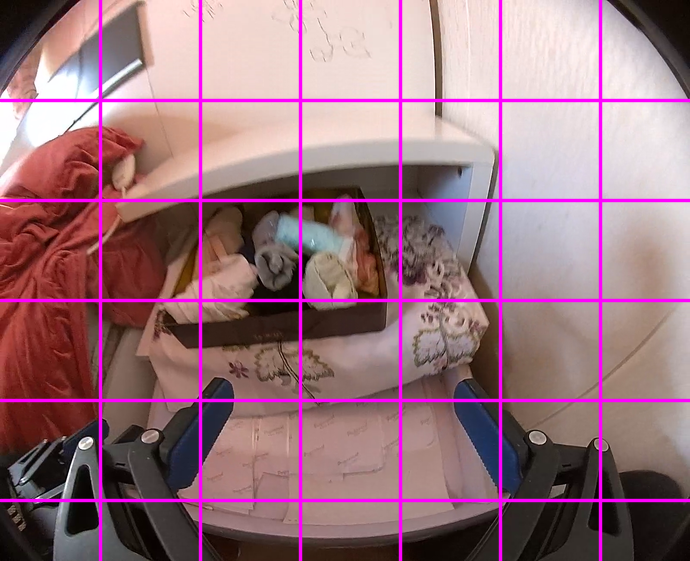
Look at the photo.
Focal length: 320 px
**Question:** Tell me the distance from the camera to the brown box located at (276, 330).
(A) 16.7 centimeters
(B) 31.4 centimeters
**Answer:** B

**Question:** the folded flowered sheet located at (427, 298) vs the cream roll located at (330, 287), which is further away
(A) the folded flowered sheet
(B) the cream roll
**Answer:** A

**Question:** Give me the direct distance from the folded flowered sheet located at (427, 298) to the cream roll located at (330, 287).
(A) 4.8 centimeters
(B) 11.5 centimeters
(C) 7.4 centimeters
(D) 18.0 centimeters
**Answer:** B

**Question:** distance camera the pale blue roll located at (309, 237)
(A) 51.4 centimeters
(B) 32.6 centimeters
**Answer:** B

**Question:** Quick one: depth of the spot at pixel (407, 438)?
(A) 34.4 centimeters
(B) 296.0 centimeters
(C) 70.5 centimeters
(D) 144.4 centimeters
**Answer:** A

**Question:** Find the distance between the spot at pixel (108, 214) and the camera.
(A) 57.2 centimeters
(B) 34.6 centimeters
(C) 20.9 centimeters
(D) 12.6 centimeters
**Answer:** B

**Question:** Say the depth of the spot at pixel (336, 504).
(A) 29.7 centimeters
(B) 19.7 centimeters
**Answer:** A

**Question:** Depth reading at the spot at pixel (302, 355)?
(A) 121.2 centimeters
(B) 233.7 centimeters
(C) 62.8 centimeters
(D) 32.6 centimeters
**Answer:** D

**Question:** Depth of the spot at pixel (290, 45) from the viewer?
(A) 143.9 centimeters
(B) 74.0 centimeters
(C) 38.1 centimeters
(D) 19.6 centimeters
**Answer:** C

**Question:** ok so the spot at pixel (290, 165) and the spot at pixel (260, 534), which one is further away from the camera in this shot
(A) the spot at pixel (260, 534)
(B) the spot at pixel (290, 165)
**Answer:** B

